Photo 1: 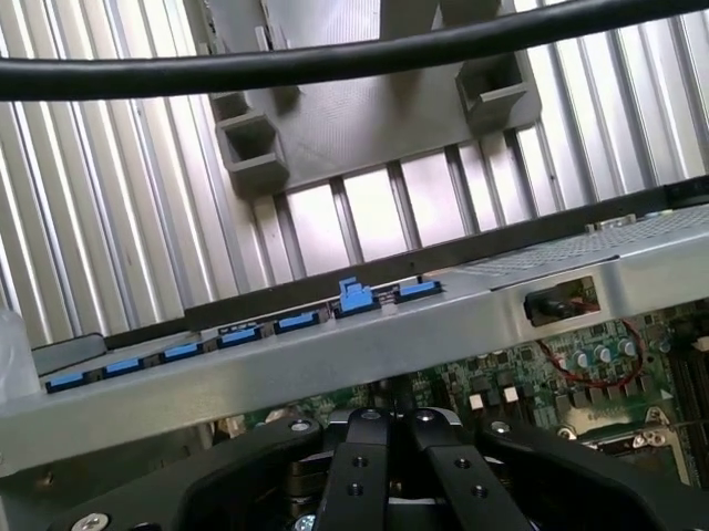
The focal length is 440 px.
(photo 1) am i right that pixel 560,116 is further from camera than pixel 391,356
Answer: Yes
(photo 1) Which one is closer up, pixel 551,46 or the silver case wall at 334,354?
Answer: The silver case wall at 334,354, by the look of it.
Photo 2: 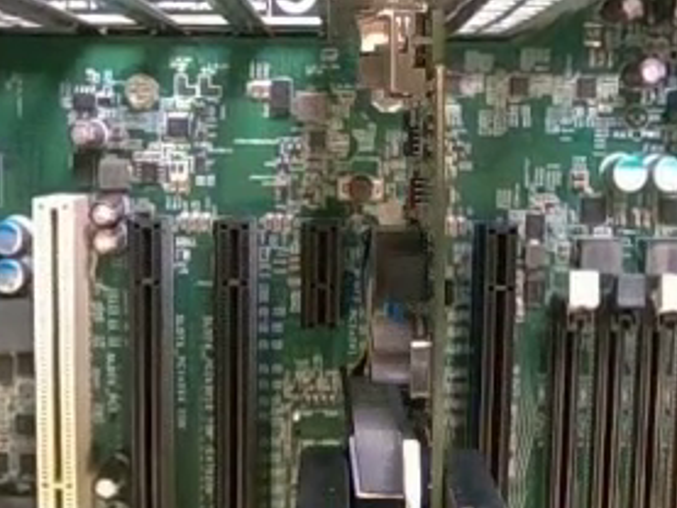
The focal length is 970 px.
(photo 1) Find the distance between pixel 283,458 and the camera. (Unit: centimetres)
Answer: 9.9 centimeters.
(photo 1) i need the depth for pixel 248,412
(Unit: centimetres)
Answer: Looks like 12.2 centimeters.
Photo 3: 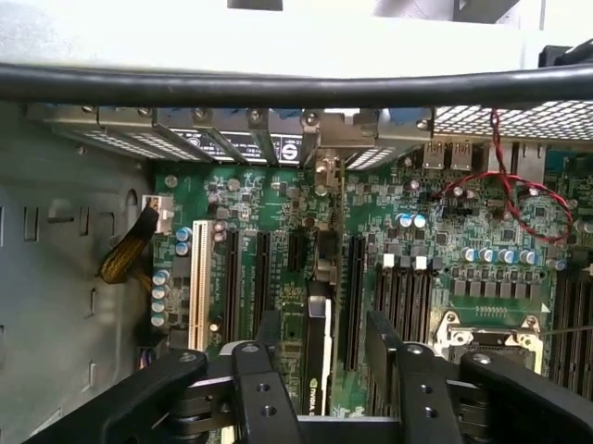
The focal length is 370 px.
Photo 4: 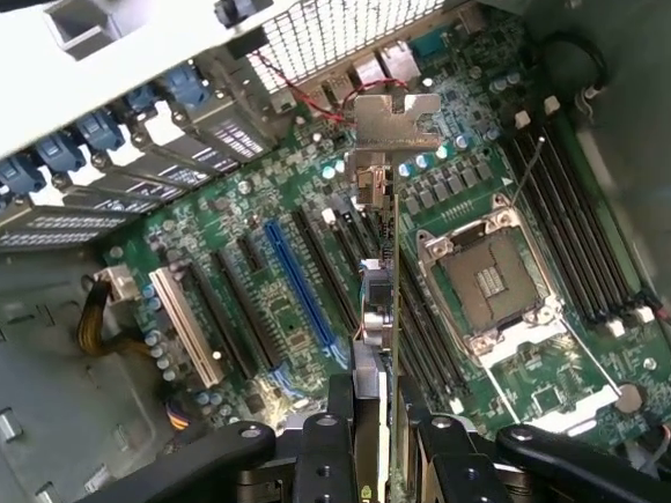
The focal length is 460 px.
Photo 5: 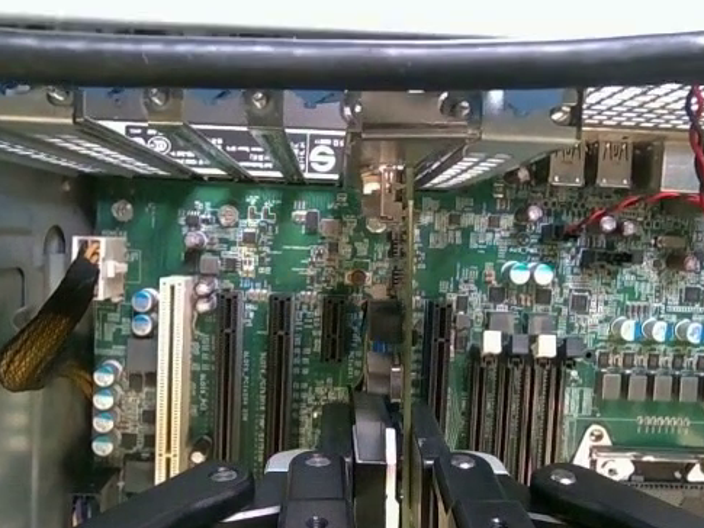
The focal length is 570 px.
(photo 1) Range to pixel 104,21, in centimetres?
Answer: Roughly 29.3 centimeters.
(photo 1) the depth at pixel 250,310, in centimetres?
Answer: It's about 27.9 centimeters away.
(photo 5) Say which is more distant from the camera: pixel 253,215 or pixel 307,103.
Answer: Pixel 253,215 lies farther out.
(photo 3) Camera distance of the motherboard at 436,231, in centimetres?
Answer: Roughly 24.5 centimeters from the viewpoint.
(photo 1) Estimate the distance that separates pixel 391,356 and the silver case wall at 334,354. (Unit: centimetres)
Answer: I get 1.6 centimeters.
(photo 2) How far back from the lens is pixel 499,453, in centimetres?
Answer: It's roughly 23.0 centimeters from the lens.
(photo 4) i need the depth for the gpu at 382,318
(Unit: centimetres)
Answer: Somewhere near 15.0 centimeters.
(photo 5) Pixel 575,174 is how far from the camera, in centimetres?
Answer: Around 21.3 centimeters.
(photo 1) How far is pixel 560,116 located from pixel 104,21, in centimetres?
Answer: Somewhere around 31.3 centimeters.
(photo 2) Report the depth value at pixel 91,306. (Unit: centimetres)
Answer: That's 23.1 centimeters.
